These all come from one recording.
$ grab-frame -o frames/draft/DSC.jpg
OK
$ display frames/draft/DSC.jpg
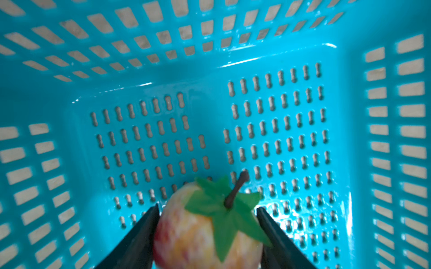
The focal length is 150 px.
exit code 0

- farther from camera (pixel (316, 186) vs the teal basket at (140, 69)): pixel (316, 186)
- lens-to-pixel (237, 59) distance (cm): 10.0
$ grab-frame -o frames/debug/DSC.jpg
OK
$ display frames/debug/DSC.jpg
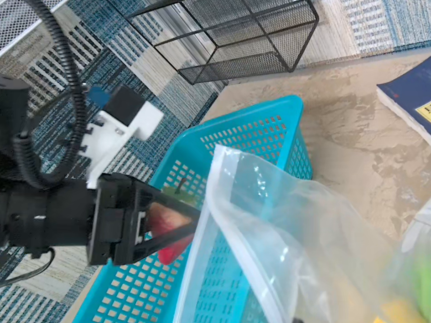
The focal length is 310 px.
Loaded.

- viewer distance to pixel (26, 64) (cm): 69.3
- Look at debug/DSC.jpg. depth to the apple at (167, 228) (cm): 31.0
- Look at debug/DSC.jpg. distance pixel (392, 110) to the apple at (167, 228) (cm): 33.3
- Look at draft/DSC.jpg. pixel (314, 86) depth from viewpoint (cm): 10.6
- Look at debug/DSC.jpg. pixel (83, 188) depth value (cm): 29.9
